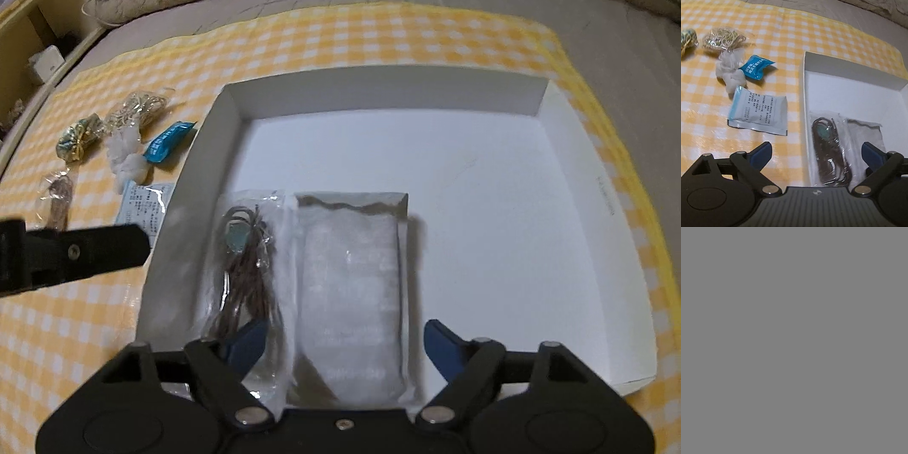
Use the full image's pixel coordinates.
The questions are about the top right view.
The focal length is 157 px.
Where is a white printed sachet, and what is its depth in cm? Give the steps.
Pixel: (759, 111)
Endpoints: (756, 130), (762, 94)
Apparent size = √((762 - 756)² + (130 - 94)²) = 36 px
True size ≈ 5.7 cm
Distance from the camera = focal length × true size / apparent size = 157 × 5.7 / 36 = 24.9 cm
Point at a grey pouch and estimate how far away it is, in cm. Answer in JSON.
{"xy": [867, 136], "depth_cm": 27.3}
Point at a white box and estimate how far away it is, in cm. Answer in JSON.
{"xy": [848, 72], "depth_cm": 34.1}
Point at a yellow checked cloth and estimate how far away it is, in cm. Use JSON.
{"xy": [779, 30], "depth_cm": 37.7}
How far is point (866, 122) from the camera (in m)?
0.29
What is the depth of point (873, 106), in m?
0.34
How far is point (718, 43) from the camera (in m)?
0.26
